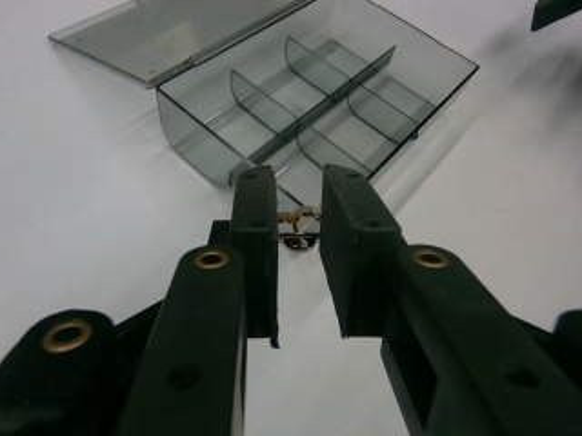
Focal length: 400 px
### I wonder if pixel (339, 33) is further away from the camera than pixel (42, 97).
yes

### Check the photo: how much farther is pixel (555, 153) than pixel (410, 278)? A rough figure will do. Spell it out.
twenty-four centimetres

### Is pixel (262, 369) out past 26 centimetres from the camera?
no

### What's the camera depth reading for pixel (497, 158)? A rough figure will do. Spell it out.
thirty centimetres

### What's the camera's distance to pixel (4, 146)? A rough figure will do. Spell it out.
twenty-three centimetres

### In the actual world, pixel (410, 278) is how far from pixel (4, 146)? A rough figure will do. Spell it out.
twenty-six centimetres

